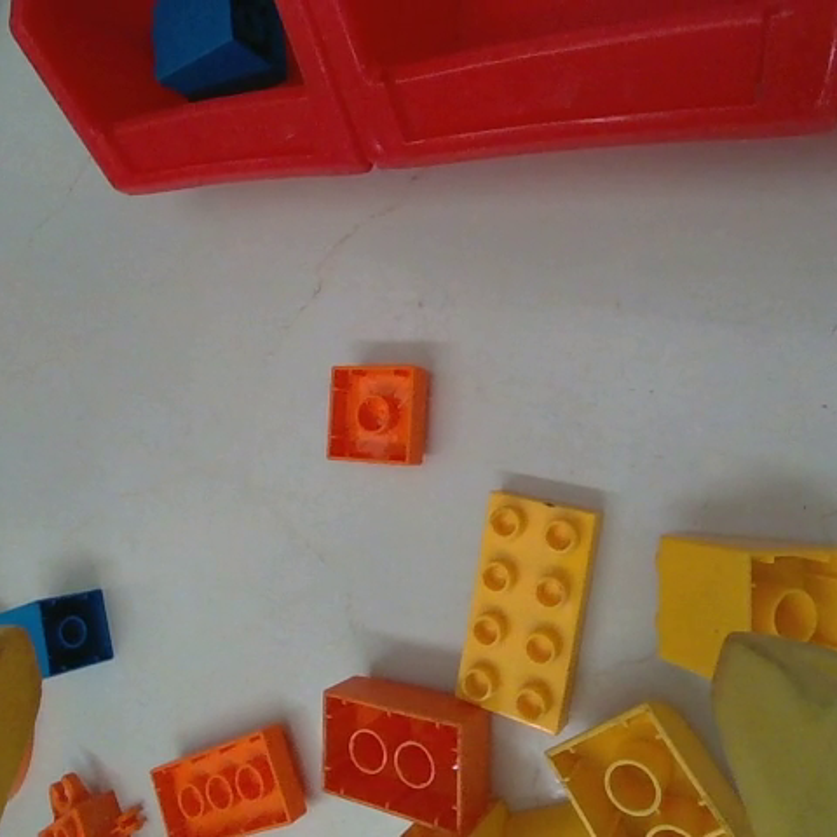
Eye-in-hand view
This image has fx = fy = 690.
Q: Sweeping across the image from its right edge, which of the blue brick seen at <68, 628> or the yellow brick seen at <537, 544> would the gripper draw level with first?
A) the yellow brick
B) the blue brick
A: A) the yellow brick
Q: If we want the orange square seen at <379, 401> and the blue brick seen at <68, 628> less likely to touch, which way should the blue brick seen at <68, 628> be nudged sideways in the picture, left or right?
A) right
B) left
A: B) left
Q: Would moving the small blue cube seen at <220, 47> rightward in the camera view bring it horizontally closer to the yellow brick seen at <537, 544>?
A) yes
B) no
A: A) yes
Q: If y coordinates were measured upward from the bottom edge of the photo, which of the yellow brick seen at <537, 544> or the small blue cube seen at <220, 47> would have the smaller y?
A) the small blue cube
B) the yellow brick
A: B) the yellow brick
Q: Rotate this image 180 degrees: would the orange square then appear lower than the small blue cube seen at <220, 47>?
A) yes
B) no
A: B) no
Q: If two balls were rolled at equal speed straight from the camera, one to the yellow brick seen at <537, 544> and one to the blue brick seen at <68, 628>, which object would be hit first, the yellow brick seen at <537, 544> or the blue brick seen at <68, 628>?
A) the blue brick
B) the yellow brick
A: B) the yellow brick
